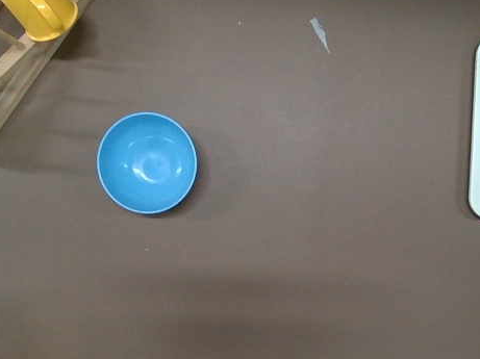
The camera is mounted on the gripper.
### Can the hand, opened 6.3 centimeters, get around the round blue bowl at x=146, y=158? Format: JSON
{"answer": false}

